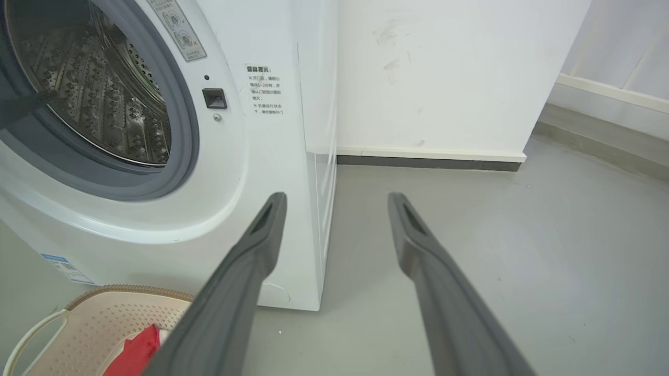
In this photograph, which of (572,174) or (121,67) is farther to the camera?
(572,174)

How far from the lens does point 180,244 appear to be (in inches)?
16.66

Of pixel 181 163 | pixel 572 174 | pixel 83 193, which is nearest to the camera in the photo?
pixel 181 163

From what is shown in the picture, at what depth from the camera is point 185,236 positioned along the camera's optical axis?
41.7cm

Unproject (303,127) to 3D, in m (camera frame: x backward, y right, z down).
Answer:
(-0.277, -0.031, -0.063)

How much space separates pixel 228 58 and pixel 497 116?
874mm

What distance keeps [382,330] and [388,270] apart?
148mm

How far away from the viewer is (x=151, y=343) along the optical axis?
0.472 metres

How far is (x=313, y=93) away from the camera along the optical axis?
317mm

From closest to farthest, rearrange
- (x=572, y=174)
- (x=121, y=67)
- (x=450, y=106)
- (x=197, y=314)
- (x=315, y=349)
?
(x=197, y=314)
(x=315, y=349)
(x=121, y=67)
(x=450, y=106)
(x=572, y=174)

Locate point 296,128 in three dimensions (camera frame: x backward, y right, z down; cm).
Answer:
(-27.3, -3.9, -6.1)

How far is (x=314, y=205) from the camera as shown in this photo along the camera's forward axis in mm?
372

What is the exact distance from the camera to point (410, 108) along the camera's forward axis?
84.9cm

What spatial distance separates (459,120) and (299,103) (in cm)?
75.9

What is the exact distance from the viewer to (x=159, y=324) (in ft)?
1.668

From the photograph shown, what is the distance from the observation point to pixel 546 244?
27.15 inches

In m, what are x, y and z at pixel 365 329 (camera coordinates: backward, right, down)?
(-0.539, 0.068, 0.305)

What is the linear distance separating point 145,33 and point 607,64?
1.652 m

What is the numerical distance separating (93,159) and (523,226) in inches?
41.07

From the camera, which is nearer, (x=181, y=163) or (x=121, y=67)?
(x=181, y=163)

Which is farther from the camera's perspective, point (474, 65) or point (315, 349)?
point (474, 65)

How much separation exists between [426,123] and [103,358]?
3.373 ft

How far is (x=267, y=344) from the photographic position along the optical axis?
0.518 metres
